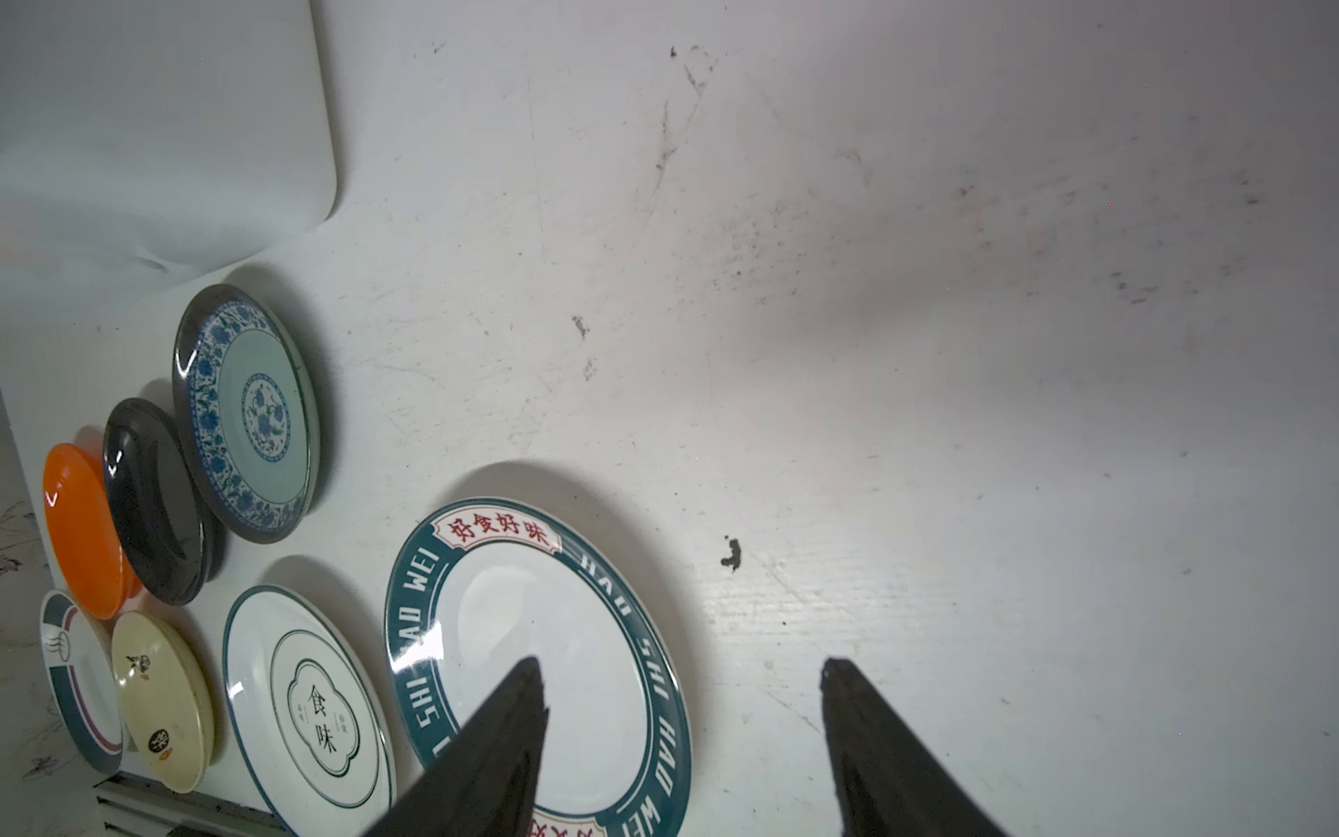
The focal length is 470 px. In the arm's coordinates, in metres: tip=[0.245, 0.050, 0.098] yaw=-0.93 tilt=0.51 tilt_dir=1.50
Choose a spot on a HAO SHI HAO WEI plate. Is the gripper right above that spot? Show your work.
HAO SHI HAO WEI plate: pixel (504, 591)
Going straight down, the gripper lands at: (772, 524)
Offset right in the picture ≈ -0.136 m
Offset up in the picture ≈ -0.054 m
Picture right, in the arm's axes = (cos(yaw), sin(yaw)) = (cos(-0.93), sin(-0.93)) = (0.598, -0.802)
Picture up, in the arm's axes = (-sin(yaw), cos(yaw)) = (0.802, 0.598)
Move = offset right × picture right + offset up × picture up = -0.136 × (0.598, -0.802) + (-0.054) × (0.802, 0.598) = (-0.125, 0.077) m
Goal = tip + move = (0.245, 0.050) + (-0.125, 0.077) = (0.120, 0.127) m
Length of the move = √((-0.125)² + 0.077²) = 0.147 m
Lined up (within 0.02 m)? 0.147 ≥ 0.02, so no
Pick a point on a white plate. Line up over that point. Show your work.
White plate: pixel (304, 710)
Going straight down, the gripper lands at: (772, 524)
Offset right in the picture ≈ -0.331 m
Offset up in the picture ≈ -0.181 m
Picture right, in the arm's axes = (cos(yaw), sin(yaw)) = (cos(-0.93), sin(-0.93)) = (0.598, -0.802)
Picture up, in the arm's axes = (-sin(yaw), cos(yaw)) = (0.802, 0.598)
Move = offset right × picture right + offset up × picture up = -0.331 × (0.598, -0.802) + (-0.181) × (0.802, 0.598) = (-0.343, 0.157) m
Goal = tip + move = (0.245, 0.050) + (-0.343, 0.157) = (-0.098, 0.207) m
Length of the move = √((-0.343)² + 0.157²) = 0.377 m
Lined up before moving (within 0.02 m)? 0.377 ≥ 0.02, so no
